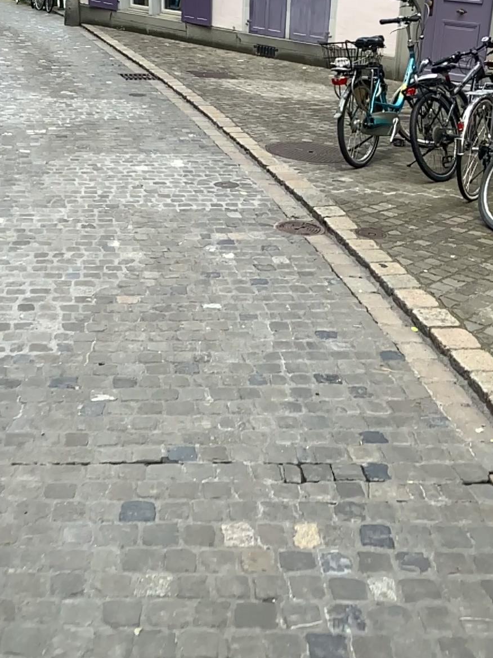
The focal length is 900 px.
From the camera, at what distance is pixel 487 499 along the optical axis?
279 centimetres

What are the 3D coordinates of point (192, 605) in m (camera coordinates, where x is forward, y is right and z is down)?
(2.26, -0.13, 0.67)

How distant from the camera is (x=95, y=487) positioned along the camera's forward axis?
271cm

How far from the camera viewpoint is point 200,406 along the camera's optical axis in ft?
10.6

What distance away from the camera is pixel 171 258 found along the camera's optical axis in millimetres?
4668

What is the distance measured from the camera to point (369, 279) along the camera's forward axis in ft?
14.9

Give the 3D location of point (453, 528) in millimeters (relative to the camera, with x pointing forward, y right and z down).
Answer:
(2640, 592, 566)

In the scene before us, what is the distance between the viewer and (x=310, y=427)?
3143 millimetres

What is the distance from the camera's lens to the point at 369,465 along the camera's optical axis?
2933mm

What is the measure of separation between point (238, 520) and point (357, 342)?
1420mm

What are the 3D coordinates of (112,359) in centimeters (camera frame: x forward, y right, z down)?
(353, -52, 12)

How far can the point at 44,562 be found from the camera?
2372 mm

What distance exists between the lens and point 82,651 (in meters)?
2.10

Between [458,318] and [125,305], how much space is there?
150 centimetres
